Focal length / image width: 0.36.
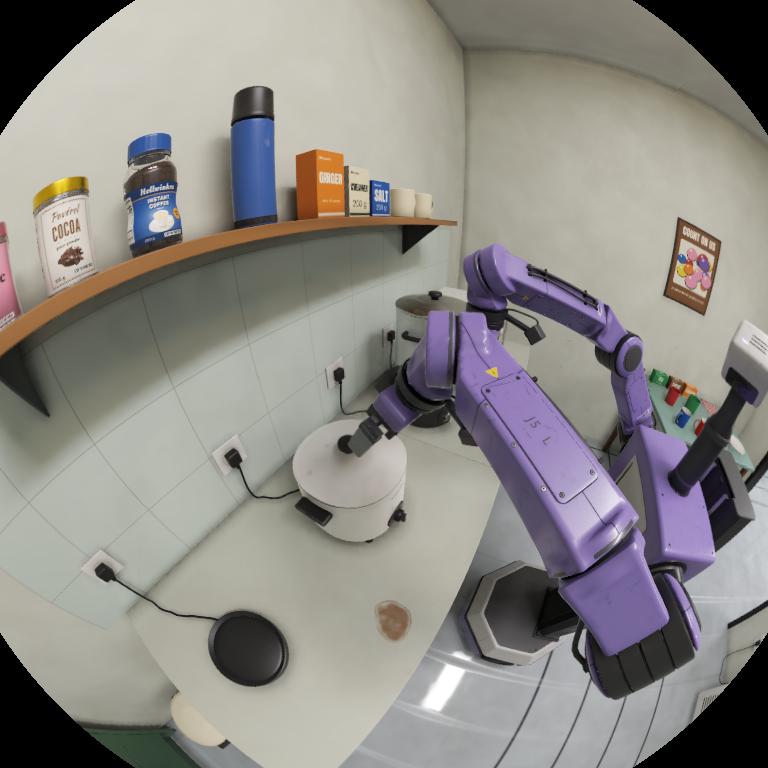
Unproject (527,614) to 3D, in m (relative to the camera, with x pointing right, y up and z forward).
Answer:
(0.587, -0.944, 0.739)

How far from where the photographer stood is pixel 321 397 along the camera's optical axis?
87.1 centimetres

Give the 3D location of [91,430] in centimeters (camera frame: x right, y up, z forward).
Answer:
(-49.9, -7.9, 27.4)

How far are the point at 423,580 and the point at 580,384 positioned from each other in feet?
6.25

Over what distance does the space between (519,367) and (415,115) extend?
1244 millimetres

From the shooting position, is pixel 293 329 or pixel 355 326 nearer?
pixel 293 329

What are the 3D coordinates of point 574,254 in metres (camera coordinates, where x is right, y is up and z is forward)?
(1.222, 0.831, 1.338)

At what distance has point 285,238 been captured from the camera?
55.3cm

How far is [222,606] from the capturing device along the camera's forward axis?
40.3 centimetres

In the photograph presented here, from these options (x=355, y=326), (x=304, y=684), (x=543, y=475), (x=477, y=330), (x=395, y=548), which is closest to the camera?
(x=543, y=475)

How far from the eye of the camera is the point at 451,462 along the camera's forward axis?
796mm

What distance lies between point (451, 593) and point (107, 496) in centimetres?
73.9

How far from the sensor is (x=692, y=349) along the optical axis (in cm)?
105.4

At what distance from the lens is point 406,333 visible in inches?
29.27

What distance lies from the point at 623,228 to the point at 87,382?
2.33m

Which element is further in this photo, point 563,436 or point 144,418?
point 144,418

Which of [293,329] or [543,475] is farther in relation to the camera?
[293,329]

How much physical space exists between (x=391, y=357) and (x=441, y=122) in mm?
1302

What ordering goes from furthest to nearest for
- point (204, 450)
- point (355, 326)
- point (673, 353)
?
point (673, 353) > point (355, 326) > point (204, 450)

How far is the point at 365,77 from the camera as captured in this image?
478mm

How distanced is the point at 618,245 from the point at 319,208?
1819 mm

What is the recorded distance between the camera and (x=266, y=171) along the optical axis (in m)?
0.32

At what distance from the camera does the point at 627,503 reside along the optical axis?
0.402 feet
